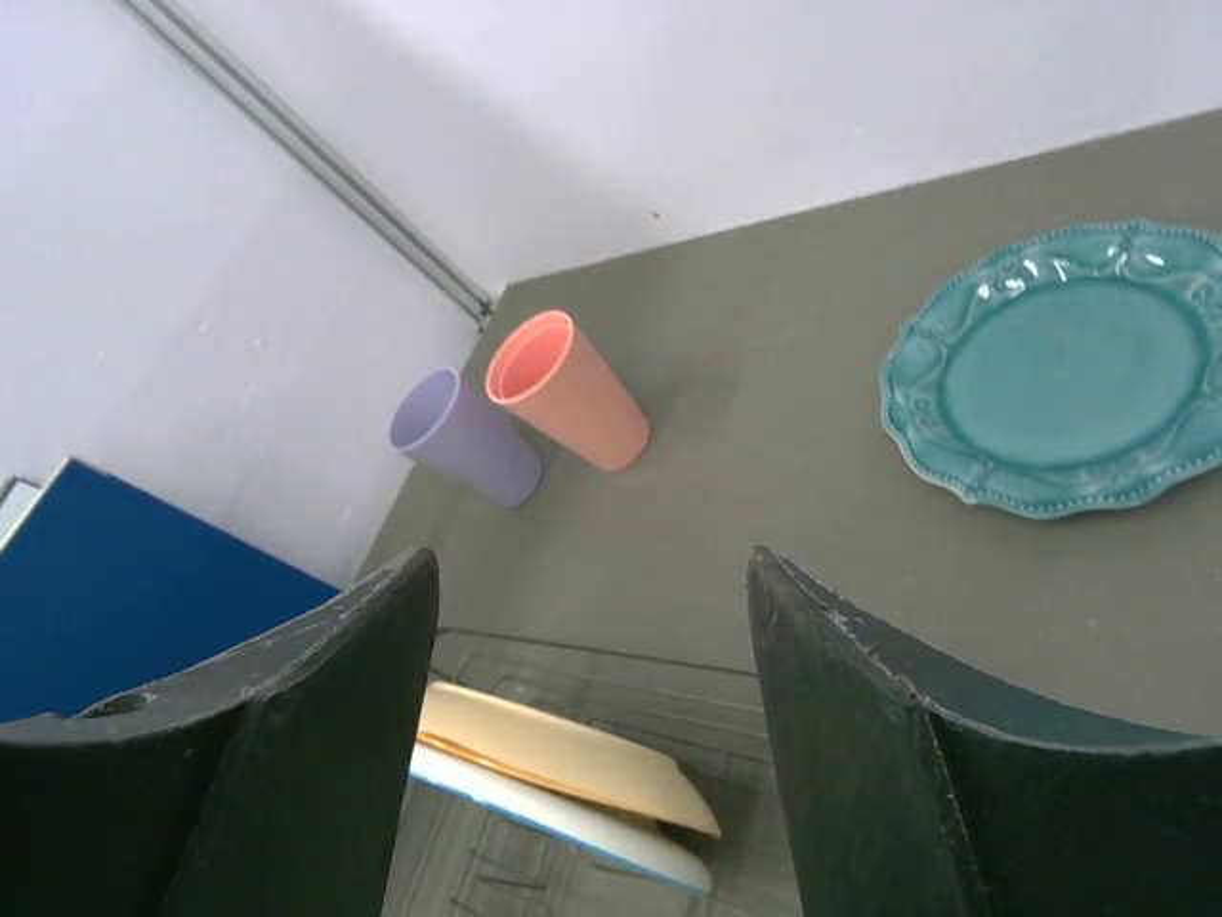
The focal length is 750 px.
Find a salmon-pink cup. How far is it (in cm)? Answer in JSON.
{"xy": [569, 396], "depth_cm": 56.5}
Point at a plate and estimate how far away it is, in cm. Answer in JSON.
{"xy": [1054, 381], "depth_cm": 43.8}
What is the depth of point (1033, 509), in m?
0.392
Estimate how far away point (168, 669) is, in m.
0.553
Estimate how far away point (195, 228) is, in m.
0.770
